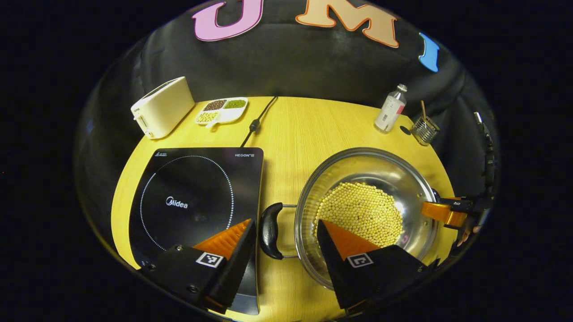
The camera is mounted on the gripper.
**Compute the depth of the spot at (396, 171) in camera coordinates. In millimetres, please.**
203 mm

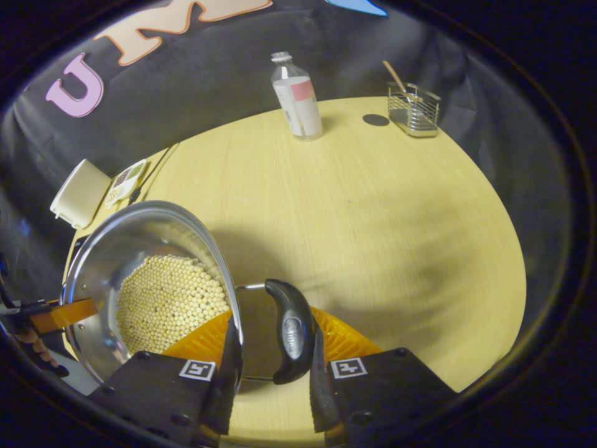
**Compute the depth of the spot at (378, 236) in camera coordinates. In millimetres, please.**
184 mm

